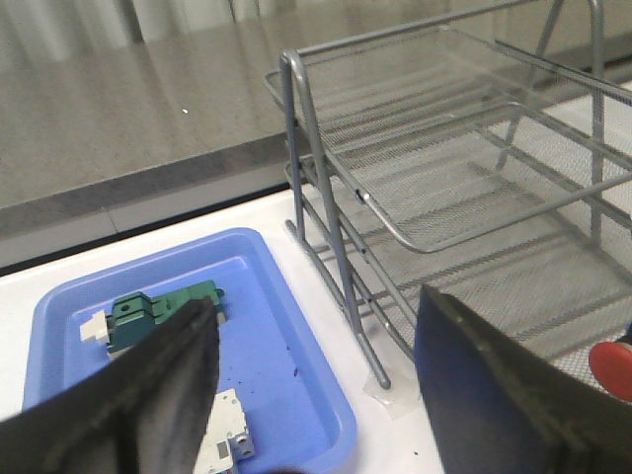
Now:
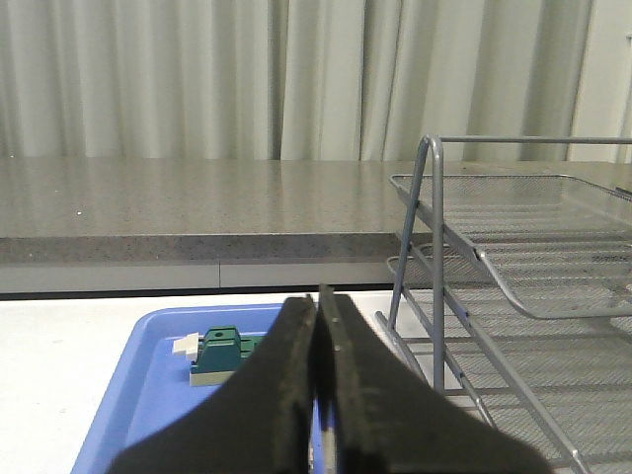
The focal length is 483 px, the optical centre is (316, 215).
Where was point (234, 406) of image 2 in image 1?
on the gripper
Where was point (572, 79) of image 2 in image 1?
out of view
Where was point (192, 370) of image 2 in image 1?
[108, 350]
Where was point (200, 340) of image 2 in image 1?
[109, 316]
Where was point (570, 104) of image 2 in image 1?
out of view
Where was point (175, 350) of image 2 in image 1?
[84, 337]
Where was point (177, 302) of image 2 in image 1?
[75, 263]
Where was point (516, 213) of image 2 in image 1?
[402, 91]
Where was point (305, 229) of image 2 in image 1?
[190, 149]
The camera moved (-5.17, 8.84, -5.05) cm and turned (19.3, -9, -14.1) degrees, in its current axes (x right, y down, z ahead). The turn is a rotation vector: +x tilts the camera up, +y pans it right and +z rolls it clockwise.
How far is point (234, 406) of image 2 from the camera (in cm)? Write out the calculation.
Same point in image 1: it moves with the camera, so can't triangulate
Depth ≈ 6.8 cm
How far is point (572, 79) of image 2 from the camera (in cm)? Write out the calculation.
Same point in image 1: out of view, so can't triangulate
Depth ≈ 132.2 cm
